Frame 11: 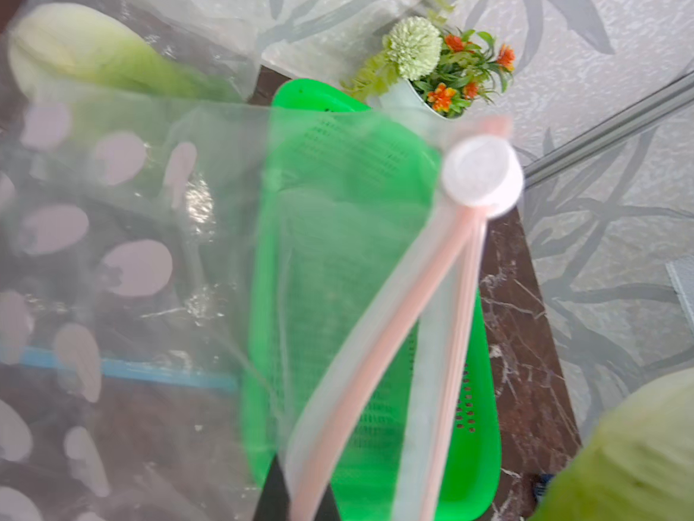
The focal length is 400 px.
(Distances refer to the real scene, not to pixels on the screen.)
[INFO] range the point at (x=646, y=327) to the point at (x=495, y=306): 24.7 centimeters
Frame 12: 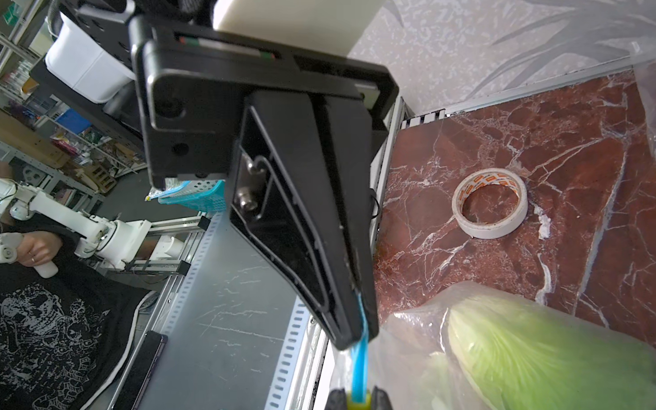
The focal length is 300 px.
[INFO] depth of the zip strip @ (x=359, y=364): 9.0 centimeters
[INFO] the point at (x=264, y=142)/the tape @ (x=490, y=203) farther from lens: the tape @ (x=490, y=203)
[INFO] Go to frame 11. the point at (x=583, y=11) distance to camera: 56.3 centimeters
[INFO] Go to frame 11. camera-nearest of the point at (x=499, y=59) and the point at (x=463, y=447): the point at (x=463, y=447)
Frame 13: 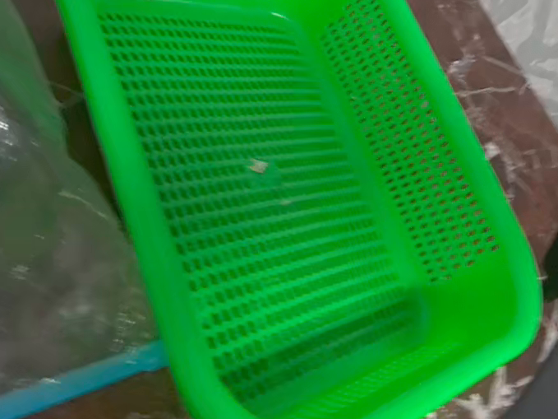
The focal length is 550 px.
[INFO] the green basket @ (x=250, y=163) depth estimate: 43.3 centimeters
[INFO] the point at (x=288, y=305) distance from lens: 39.2 centimeters
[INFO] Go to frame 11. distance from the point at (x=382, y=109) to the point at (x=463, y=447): 36.5 centimeters
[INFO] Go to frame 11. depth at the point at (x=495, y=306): 66.6 centimeters
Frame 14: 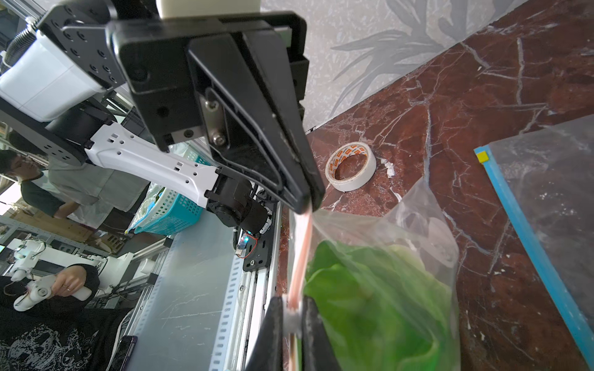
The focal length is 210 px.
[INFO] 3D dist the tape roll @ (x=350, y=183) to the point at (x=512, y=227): 20.2 centimeters
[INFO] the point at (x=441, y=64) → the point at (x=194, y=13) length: 47.8 centimeters
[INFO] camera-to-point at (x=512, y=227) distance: 22.3 centimeters
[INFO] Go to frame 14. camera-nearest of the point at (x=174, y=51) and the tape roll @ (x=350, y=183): the point at (x=174, y=51)
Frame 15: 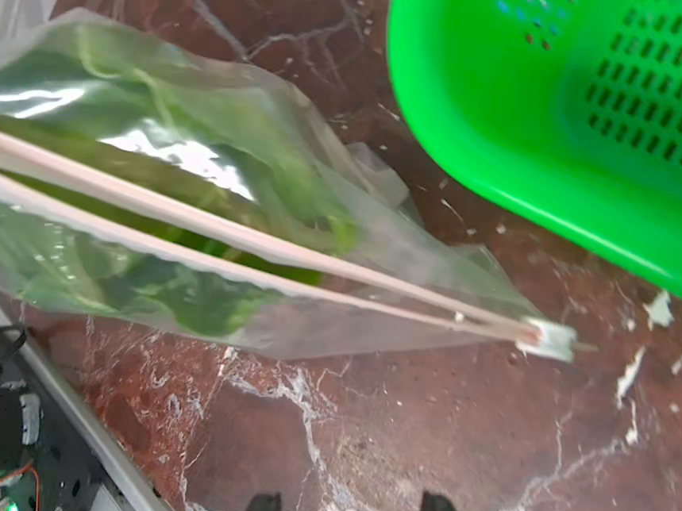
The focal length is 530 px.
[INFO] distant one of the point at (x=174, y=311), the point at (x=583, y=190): the point at (x=174, y=311)
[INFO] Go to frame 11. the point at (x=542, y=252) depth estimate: 84.0 centimeters
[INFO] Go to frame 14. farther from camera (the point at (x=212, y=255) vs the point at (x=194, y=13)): the point at (x=212, y=255)
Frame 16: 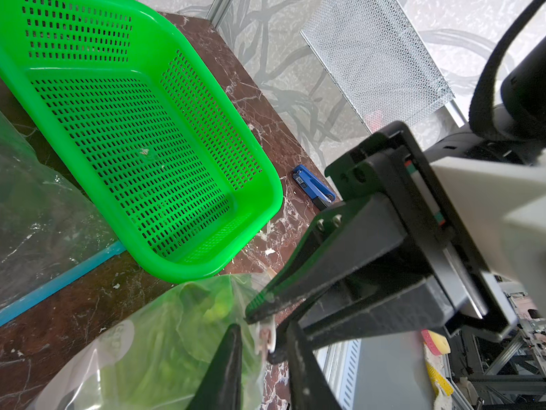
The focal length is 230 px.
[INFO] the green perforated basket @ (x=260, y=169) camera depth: 40.8 centimeters
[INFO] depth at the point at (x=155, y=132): 38.4 centimeters
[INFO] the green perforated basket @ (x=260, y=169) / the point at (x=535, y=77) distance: 33.3 centimeters
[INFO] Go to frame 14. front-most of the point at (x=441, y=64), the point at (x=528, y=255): the point at (x=528, y=255)
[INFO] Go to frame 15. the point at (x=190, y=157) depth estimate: 15.8 centimeters
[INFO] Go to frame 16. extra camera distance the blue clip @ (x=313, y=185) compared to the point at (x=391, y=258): 52.5 centimeters
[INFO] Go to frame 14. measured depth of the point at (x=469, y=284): 22.0 centimeters
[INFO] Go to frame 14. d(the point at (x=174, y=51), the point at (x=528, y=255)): 32.8 centimeters
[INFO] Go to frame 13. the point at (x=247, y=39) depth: 49.2 centimeters
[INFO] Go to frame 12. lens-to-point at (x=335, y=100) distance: 11.4 centimeters
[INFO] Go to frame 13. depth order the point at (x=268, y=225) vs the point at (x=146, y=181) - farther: the point at (x=268, y=225)
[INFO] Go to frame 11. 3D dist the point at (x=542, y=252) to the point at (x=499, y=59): 45.1 centimeters
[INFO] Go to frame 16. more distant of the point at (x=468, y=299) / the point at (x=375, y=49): the point at (x=375, y=49)
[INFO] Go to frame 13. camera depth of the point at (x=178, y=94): 43.3 centimeters
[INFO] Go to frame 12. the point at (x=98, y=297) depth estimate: 90.9 centimeters
